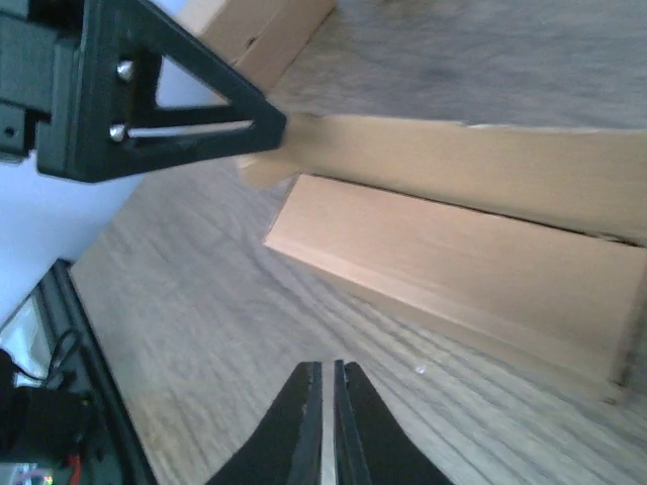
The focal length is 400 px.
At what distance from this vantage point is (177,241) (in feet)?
1.47

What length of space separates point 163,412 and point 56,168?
27.4cm

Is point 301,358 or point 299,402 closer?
point 299,402

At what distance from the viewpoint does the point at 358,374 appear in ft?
0.28

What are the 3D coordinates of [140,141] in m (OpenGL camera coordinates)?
(-0.069, 0.038, -0.149)

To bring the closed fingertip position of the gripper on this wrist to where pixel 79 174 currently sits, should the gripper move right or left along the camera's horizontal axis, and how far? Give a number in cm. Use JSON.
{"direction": "left", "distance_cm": 8.7}

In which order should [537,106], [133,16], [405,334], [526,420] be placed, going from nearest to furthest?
[133,16]
[526,420]
[405,334]
[537,106]

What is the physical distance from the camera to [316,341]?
0.30m

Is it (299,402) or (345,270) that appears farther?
(345,270)

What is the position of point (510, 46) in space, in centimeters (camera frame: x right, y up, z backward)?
(16.0, 16.6, -33.1)

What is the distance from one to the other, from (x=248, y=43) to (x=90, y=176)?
38.5cm

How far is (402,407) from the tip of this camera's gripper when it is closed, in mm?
170

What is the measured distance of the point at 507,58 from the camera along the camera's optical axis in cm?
32.7

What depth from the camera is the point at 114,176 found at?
0.474 ft

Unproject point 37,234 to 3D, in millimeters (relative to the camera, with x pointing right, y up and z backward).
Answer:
(-417, 11, -574)

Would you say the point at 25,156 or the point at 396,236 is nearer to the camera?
the point at 25,156

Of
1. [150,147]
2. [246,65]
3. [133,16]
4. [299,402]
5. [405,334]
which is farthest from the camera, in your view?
[246,65]

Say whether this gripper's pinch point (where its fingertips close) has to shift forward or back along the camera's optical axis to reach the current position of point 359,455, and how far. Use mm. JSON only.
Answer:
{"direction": "back", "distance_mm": 37}

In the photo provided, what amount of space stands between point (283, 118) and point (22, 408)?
0.34 meters

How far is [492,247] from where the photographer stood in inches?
6.27

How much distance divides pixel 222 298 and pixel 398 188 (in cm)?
23.2

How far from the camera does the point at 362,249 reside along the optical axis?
19.4cm

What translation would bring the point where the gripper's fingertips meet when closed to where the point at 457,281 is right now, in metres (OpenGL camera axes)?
(0.054, 0.018, -0.067)

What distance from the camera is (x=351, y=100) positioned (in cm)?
40.6

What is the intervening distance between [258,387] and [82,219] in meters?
0.46

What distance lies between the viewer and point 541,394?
0.21 meters
